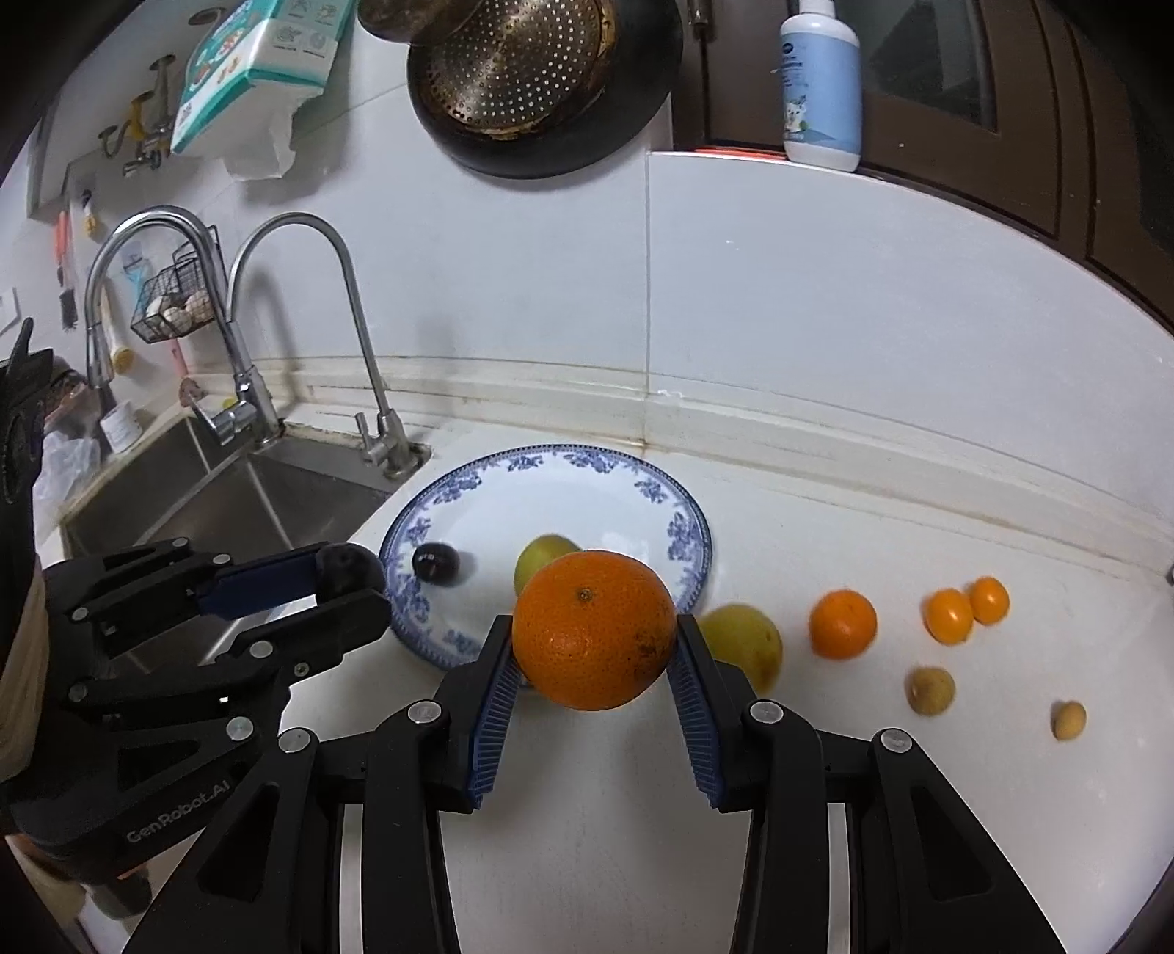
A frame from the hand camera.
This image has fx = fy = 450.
Suppose the faucet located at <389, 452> and the large orange located at <593, 617> swapped spots. In the image, which side of the faucet would the large orange located at <593, 617> then be on: left or right?
=> left
Someone behind the camera has a finger on the large orange located at <593, 617>. Should I tell them to slide it right or left to reach the faucet?
=> left
At a constant speed, which of the large orange located at <593, 617> or the faucet would the camera reach later if heading straight for it?
=> the faucet
